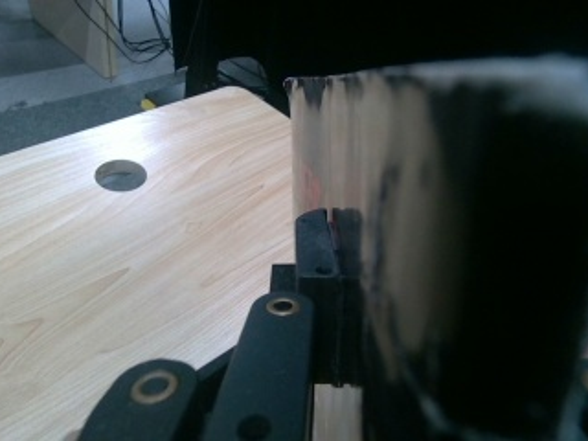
camera-to-pixel (208, 116) distance:
0.522 m
pixel (33, 39) camera range:
1.651 m
pixel (234, 114)/pixel (21, 419) closer to camera:
pixel (21, 419)
true distance pixel (30, 131) to pixel (33, 39):
0.645 m
